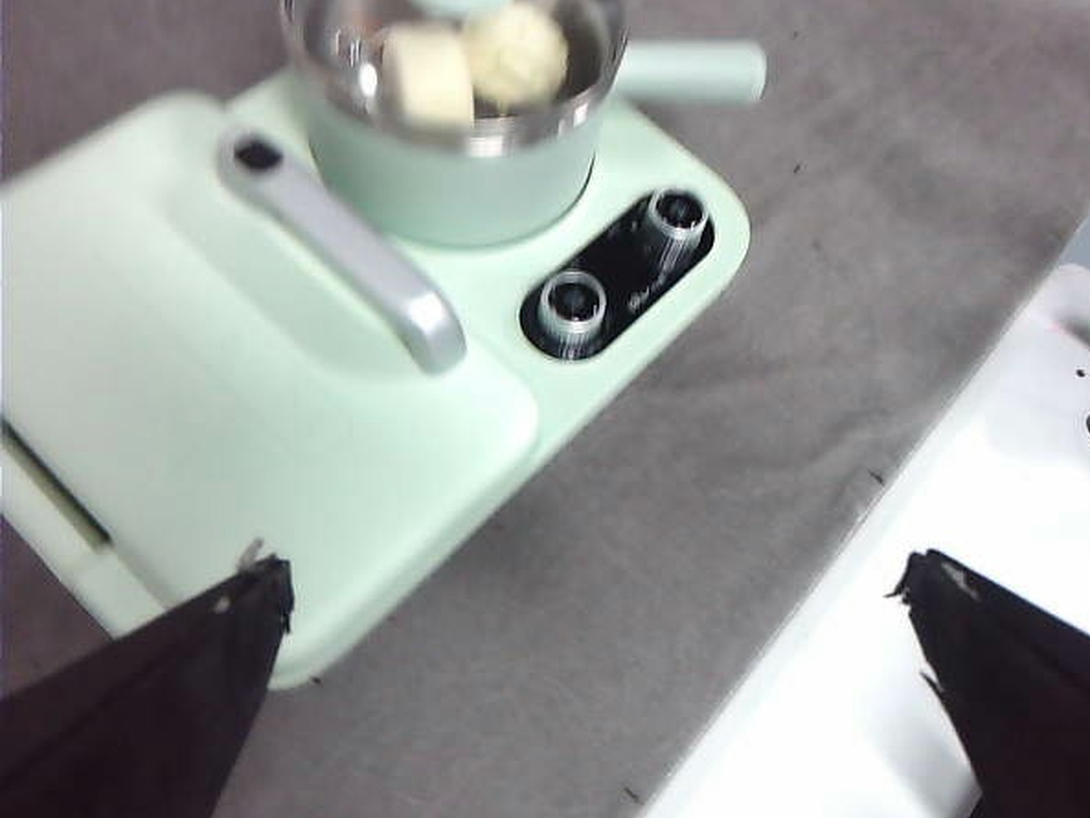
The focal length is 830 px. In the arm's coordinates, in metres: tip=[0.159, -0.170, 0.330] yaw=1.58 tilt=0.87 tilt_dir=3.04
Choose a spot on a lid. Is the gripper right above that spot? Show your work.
Lid: at (475, 46)
Spot straight below the gripper: (525, 759)
Error right in the picture ≈ -0.042 m
Error up in the picture ≈ 0.300 m
Picture right, in the arm's axes = (cos(yaw), sin(yaw)) = (cos(1.58), sin(1.58)) = (-0.009, 1.000)
Picture up, in the arm's axes = (-sin(yaw), cos(yaw)) = (-1.000, -0.009)
Move = error right × picture right + error up × picture up = -0.042 × (-0.009, 1.000) + 0.300 × (-1.000, -0.009) = (-0.300, -0.045) m
Target = tip + move = (0.159, -0.170) + (-0.300, -0.045) = (-0.141, -0.215) m
Distance to move = √((-0.300)² + (-0.045)²) = 0.303 m
Lined up (within 0.02 m)? 0.303 ≥ 0.02, so no
